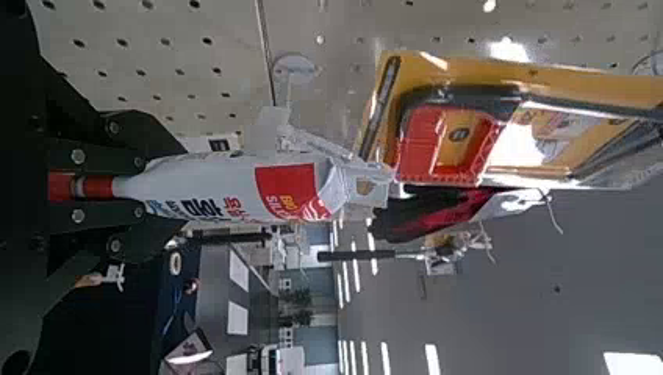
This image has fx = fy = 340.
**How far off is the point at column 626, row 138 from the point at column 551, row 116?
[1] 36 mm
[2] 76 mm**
[2]

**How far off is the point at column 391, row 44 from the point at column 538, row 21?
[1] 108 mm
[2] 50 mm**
[1]

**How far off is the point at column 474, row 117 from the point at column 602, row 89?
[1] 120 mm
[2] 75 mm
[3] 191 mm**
[2]

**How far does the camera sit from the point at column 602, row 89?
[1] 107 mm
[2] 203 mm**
[2]

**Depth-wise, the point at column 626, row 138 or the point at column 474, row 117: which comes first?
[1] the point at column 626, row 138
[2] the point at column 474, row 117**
[2]

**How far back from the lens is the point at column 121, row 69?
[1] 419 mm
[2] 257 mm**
[2]

